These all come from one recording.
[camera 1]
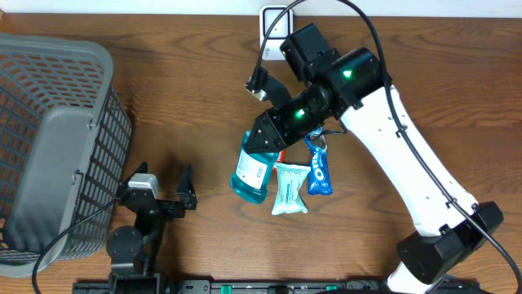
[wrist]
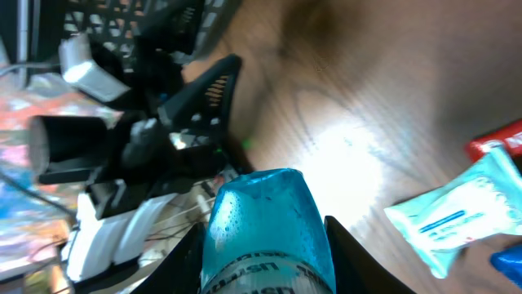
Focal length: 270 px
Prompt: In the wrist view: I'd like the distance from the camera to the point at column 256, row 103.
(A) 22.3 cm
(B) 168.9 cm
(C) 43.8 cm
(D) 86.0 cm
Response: C

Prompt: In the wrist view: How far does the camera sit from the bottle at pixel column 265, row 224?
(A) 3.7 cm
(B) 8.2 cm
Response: B

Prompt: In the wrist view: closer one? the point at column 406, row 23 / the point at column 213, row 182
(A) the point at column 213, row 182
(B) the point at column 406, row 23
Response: B

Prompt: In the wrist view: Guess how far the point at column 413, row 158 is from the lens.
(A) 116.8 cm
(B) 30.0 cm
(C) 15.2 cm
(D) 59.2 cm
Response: B

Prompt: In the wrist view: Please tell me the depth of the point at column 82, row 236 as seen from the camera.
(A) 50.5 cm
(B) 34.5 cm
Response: B

